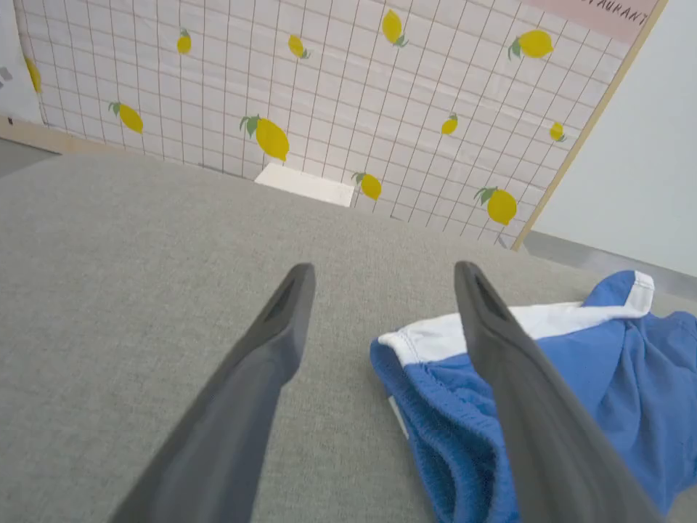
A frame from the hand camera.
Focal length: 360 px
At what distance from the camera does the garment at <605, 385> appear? about 0.215 m
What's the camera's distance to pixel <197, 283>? about 0.247 m
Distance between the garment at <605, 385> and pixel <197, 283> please about 0.277 m
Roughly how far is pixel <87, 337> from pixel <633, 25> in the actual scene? about 0.938 m
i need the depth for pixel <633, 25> about 0.603 m
